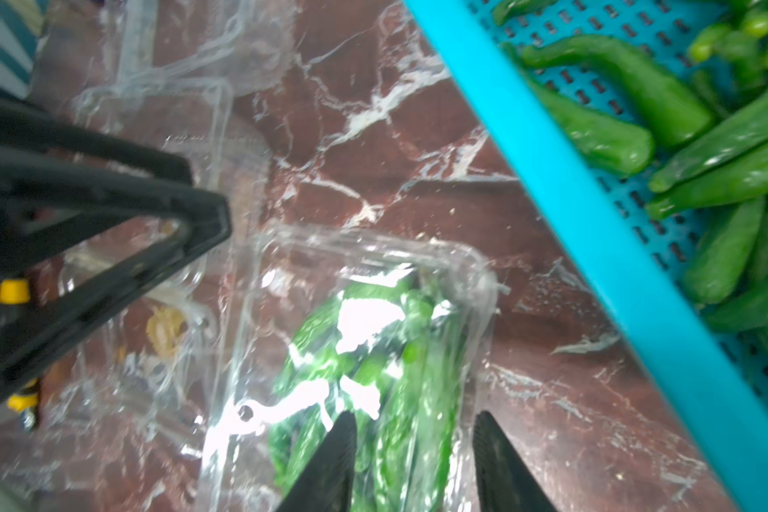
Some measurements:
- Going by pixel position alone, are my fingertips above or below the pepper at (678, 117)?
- Below
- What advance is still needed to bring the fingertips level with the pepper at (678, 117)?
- 8.2 centimetres
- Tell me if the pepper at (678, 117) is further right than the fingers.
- Yes
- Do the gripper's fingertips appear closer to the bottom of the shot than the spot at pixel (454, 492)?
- No
